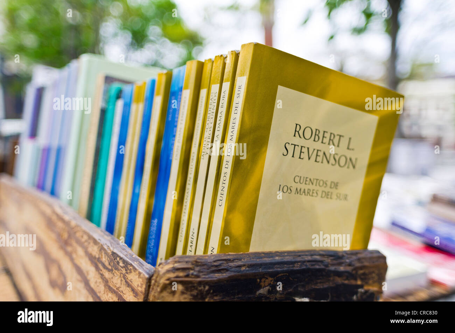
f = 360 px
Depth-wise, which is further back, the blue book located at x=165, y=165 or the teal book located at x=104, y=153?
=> My answer is the teal book.
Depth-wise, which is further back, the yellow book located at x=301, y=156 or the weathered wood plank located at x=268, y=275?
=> My answer is the yellow book.
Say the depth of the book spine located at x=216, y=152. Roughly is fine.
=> Close to 23 centimeters.
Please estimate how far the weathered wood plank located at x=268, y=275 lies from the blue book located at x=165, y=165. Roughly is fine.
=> My estimate is 11 centimeters.
